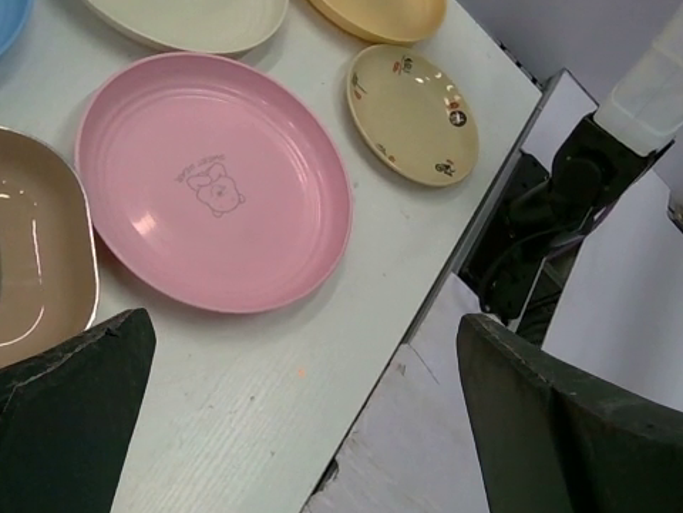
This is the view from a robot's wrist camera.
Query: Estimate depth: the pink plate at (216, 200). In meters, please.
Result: 0.401
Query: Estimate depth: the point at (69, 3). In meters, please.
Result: 0.396
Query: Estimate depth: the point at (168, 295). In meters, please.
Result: 0.338
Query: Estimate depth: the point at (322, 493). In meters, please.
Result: 0.365
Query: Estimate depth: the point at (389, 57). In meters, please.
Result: 0.547
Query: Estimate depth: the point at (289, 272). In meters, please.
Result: 0.410
